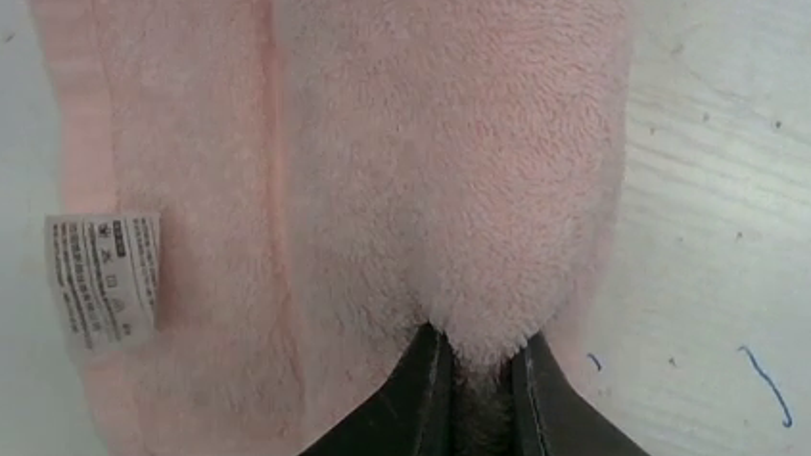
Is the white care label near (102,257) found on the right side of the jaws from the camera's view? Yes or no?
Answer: No
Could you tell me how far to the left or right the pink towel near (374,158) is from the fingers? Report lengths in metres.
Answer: It's 0.022 metres to the left.
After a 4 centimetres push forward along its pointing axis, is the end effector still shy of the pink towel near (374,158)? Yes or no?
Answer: No
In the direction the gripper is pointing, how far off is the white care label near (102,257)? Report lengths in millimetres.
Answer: Estimated 35 millimetres.
